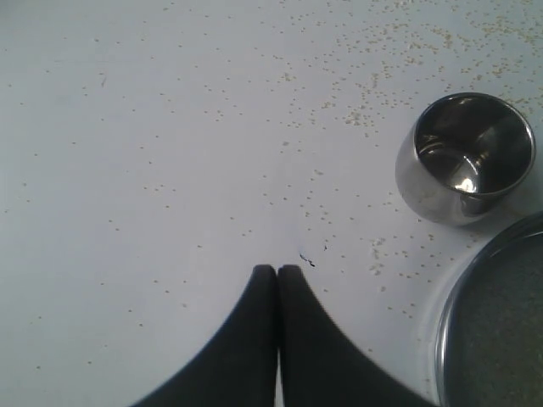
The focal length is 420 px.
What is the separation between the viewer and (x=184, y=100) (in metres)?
0.376

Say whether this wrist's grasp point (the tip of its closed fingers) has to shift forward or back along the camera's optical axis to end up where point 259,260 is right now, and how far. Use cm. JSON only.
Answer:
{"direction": "forward", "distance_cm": 19.4}

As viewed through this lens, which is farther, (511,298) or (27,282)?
(27,282)

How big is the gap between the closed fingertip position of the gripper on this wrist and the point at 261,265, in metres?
0.194

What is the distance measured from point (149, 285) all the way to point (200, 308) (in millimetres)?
44

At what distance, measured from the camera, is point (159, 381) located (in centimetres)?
29.1

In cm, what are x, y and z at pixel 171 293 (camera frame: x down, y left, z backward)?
(8.1, 7.4, -31.3)

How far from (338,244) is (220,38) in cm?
22.5

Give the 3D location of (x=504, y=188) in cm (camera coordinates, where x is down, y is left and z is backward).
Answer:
(0.2, -13.1, -23.7)

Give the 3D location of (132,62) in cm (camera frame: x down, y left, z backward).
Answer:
(-11.6, 13.1, -40.0)

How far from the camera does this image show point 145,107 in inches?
14.89

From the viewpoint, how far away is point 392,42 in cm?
36.7

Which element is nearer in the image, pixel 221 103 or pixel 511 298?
pixel 511 298

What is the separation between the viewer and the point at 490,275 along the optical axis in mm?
288

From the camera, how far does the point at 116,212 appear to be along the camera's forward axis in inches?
13.48

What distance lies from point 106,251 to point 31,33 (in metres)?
0.257

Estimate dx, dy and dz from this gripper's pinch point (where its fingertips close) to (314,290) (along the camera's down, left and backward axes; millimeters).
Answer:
(44, -30, -182)

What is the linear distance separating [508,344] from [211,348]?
0.265m

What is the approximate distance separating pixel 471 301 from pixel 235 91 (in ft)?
0.815

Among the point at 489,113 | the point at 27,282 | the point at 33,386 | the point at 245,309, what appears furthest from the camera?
the point at 27,282

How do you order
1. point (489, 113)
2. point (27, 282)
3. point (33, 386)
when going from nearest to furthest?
point (489, 113)
point (33, 386)
point (27, 282)

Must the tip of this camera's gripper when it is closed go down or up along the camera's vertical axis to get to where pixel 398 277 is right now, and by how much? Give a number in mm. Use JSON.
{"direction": "down", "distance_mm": 34}

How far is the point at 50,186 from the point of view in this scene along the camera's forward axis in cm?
35.9

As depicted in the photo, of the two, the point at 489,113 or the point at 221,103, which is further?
the point at 221,103

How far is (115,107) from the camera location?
0.382 m

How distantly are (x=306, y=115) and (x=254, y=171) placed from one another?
0.066 meters

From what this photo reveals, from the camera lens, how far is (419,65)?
35.5cm
